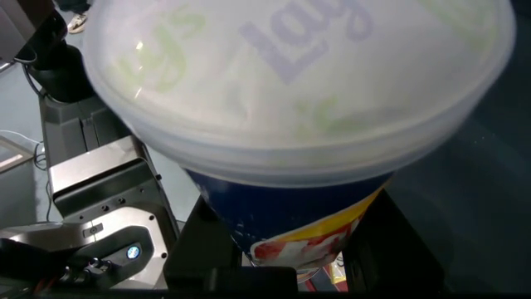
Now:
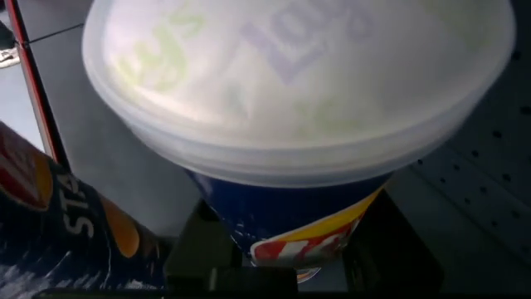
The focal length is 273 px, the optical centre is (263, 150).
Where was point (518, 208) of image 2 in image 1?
out of view
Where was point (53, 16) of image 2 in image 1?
out of view
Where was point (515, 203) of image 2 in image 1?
out of view
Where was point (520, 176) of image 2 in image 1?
out of view
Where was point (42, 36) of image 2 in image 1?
out of view
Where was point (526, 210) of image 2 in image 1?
out of view
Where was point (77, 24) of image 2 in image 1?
out of view
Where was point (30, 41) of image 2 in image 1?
out of view
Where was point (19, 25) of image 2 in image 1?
out of view
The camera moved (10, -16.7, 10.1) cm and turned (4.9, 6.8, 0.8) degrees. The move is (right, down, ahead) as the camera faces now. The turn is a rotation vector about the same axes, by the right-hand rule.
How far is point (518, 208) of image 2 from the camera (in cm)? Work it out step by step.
Match in image 1: out of view, so can't triangulate
Depth by eye ≈ 19.1 cm
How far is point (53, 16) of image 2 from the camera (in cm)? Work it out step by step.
Match in image 1: out of view, so can't triangulate
Depth by eye ≈ 44.5 cm
